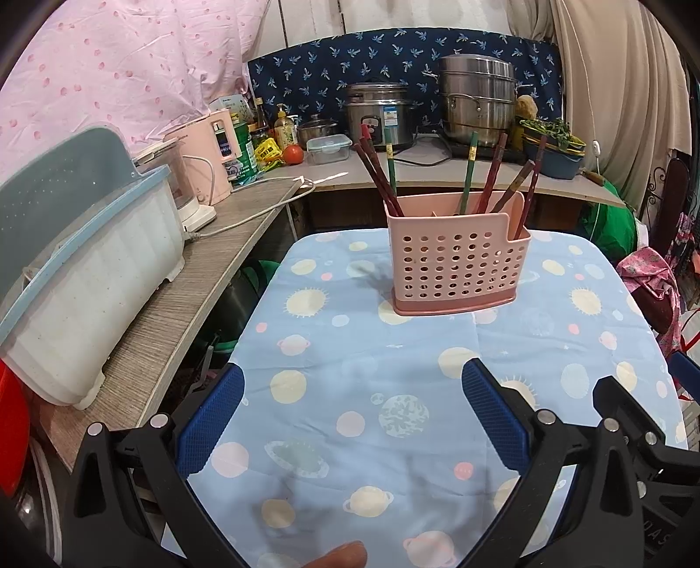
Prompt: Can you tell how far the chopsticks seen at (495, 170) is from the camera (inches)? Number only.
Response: 10.9

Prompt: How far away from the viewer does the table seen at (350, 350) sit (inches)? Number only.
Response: 12.9

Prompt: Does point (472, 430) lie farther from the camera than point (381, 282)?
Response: no

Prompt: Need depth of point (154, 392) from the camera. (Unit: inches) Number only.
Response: 8.9

